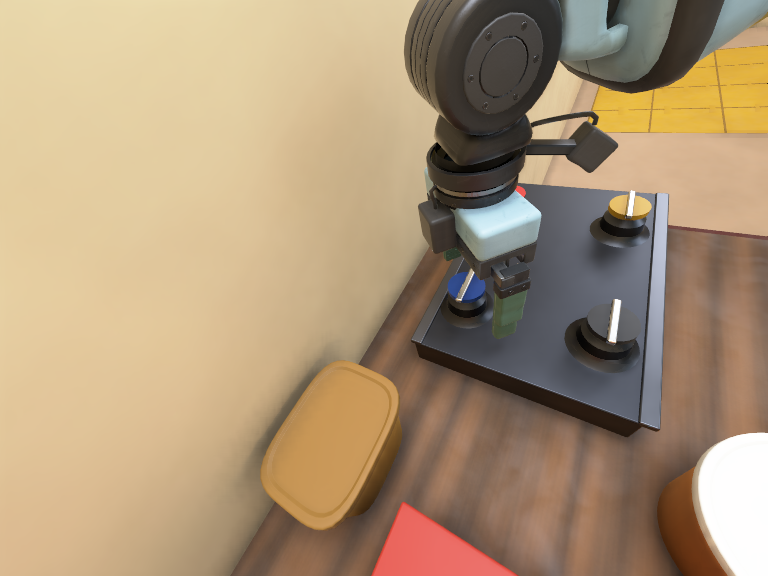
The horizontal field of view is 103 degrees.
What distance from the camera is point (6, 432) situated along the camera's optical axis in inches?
5.42

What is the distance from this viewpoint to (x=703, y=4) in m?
0.136

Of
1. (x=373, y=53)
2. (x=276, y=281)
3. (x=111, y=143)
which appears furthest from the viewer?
(x=373, y=53)

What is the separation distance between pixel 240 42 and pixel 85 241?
141 mm

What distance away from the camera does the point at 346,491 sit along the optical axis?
9.28 inches

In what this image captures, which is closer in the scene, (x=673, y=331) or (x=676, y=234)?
(x=673, y=331)

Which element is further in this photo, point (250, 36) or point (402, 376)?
point (402, 376)

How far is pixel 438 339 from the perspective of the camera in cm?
35.7

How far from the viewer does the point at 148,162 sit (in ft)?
0.518

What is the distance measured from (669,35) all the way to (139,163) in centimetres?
27.0

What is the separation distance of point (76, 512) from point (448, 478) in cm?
27.6

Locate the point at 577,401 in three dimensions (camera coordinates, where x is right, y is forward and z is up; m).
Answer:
(0.180, 0.284, -0.106)

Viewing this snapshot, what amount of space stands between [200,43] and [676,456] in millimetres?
471

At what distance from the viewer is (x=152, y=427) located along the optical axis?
0.193 m

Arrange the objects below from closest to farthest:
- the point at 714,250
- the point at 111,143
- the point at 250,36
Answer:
1. the point at 111,143
2. the point at 250,36
3. the point at 714,250

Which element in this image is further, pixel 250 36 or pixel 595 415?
pixel 595 415

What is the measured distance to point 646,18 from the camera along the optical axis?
0.150 metres

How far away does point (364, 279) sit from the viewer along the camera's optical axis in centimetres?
36.6

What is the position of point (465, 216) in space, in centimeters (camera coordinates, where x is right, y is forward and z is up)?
(6.0, 22.4, 5.2)

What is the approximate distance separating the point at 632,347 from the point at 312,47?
0.383 m

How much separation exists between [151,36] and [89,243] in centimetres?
10.4

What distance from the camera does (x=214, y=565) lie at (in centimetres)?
26.9

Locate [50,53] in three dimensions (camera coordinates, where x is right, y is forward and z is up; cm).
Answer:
(-13.3, 12.2, 9.4)
